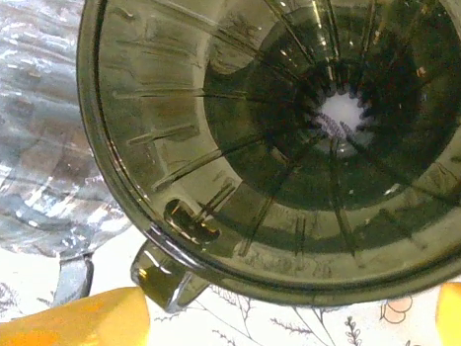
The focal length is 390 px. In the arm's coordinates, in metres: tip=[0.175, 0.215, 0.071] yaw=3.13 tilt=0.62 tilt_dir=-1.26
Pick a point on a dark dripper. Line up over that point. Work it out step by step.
Dark dripper: at (340, 106)
Spot straight below the gripper: (324, 268)
Gap right in the picture ≈ 0.008 m
Gap up in the picture ≈ 0.064 m
Picture right, in the arm's axes = (cos(yaw), sin(yaw)) = (cos(3.13), sin(3.13)) = (-1.000, 0.012)
Picture up, in the arm's axes = (-sin(yaw), cos(yaw)) = (-0.012, -1.000)
Move = gap right × picture right + gap up × picture up = 0.008 × (-1.000, 0.012) + 0.064 × (-0.012, -1.000) = (-0.009, -0.064) m
Target = tip + move = (0.175, 0.215) + (-0.009, -0.064) = (0.166, 0.151) m
Distance to move = √((-0.009)² + (-0.064)²) = 0.065 m
Lined up to begin with (within 0.02 m)? 0.065 ≥ 0.02, so no
